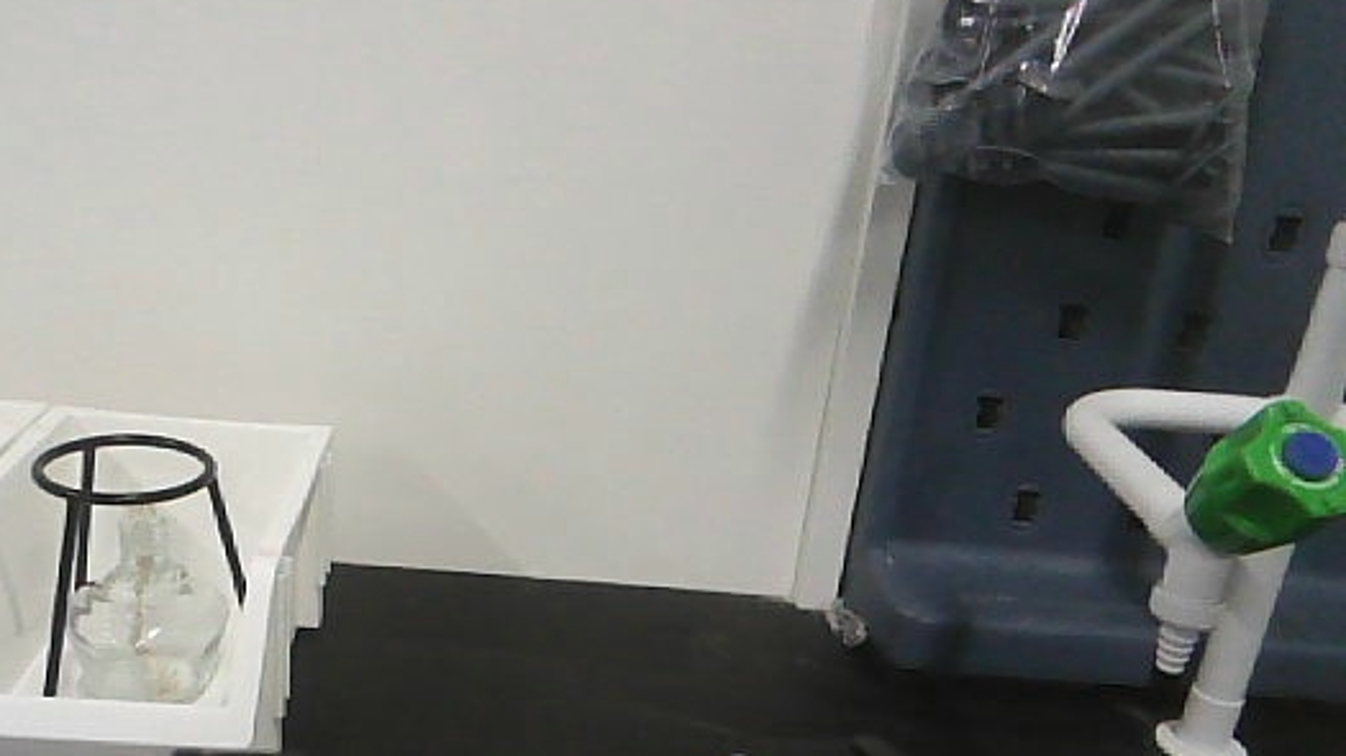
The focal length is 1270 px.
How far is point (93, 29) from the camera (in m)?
0.689
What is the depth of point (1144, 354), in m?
0.715
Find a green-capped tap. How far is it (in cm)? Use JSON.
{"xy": [1270, 485], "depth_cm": 40.8}
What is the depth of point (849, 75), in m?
0.692
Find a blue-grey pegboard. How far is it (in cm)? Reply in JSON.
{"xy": [996, 562], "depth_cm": 75.4}
